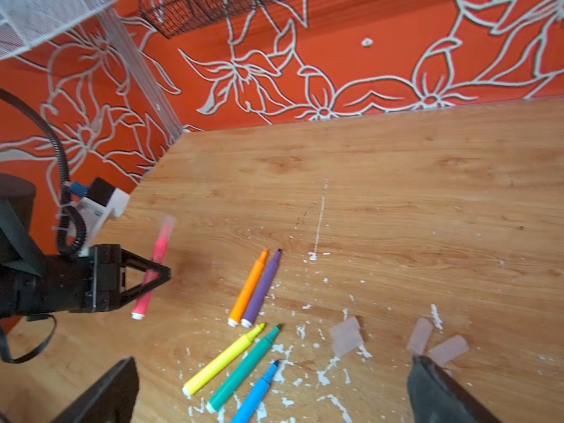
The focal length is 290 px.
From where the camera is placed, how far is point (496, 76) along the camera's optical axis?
545mm

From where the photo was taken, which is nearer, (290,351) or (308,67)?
(290,351)

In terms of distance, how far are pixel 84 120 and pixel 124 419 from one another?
0.807 m

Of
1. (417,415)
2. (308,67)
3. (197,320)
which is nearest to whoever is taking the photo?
(417,415)

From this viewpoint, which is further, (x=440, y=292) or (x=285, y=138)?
(x=285, y=138)

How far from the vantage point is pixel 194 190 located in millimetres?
675

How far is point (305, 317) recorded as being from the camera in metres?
0.382

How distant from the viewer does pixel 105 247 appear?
1.084 ft

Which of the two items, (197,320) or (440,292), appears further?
(197,320)

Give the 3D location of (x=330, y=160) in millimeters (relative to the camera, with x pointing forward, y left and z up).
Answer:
(589, -99, 99)

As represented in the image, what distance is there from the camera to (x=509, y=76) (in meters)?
0.539

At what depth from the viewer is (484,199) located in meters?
0.416

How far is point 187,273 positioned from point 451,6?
0.633 meters

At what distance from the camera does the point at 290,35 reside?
0.624 metres

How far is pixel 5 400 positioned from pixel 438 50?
36.80 inches

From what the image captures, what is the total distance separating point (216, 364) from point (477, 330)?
307 millimetres

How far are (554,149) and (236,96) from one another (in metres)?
0.669

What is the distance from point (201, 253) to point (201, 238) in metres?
0.039

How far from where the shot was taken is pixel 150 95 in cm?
85.8

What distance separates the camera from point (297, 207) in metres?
0.526

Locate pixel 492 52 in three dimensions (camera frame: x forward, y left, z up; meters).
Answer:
(0.523, -0.378, 0.268)

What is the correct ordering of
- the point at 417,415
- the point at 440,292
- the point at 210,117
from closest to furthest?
the point at 417,415
the point at 440,292
the point at 210,117

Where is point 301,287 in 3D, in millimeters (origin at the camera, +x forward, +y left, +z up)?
(415, -27, -102)
